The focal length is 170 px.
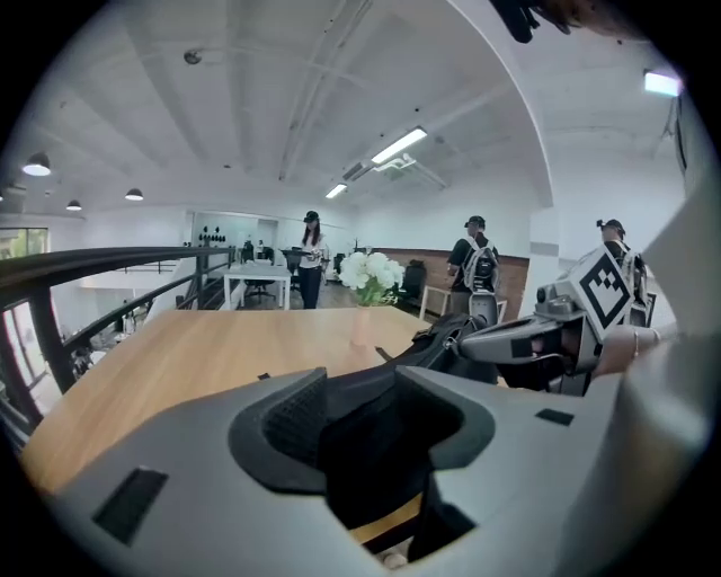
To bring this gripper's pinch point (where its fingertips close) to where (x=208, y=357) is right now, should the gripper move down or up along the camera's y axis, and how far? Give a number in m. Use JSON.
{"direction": "down", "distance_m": 0.125}

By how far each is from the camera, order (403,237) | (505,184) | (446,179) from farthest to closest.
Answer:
(403,237)
(446,179)
(505,184)

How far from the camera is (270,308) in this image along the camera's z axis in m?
2.761

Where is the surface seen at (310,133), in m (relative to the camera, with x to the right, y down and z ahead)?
(-1.029, -3.122, 2.685)

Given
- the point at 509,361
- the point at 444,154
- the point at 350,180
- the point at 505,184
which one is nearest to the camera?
the point at 509,361

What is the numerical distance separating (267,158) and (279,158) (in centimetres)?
38.2

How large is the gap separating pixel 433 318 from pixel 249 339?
3327 millimetres

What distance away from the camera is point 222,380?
27.2 cm

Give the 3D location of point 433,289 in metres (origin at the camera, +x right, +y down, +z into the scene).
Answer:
(1.338, 0.044, 3.009)

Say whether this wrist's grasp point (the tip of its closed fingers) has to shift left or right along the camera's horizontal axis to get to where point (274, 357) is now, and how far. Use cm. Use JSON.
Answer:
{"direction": "left", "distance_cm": 23.1}

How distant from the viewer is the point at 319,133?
2689mm

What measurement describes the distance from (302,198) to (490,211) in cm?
540.2

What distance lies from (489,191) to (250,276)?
3.832m

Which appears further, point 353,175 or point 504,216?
point 353,175

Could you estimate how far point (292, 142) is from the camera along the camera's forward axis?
2.818 meters

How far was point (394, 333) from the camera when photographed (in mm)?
643

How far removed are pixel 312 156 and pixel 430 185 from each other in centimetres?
291.5

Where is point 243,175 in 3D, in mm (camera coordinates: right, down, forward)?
(-3680, -3513, 4149)

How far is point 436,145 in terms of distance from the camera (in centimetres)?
235.1

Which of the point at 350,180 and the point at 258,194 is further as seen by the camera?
the point at 258,194

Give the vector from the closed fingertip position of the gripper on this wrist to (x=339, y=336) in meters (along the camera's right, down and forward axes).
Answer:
(-0.081, 0.118, 0.459)

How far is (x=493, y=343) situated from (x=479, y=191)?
3549 millimetres

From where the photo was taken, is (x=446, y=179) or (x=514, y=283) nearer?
(x=514, y=283)

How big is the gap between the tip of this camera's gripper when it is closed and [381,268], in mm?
317

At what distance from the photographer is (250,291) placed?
325.3cm

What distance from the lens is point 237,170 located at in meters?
3.990

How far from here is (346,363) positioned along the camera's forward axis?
1.371ft
